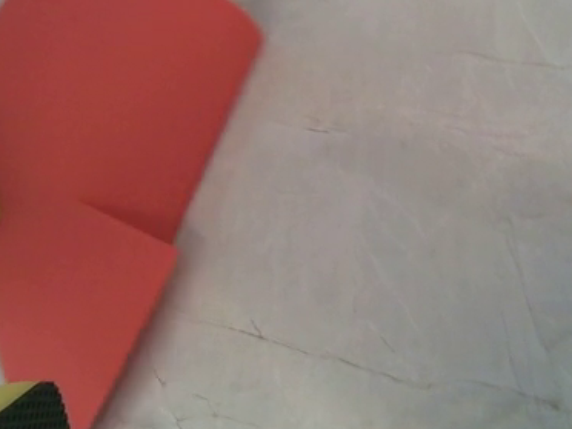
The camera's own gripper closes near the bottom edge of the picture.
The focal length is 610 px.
Sideways distance, fingertips to the paper at (91, 97) in mm? No need to be exact. Left by 92 millimetres
How much more must the gripper move forward for its fingers to be level with the paper at (91, 97) in mm? No need to be exact. 139 millimetres
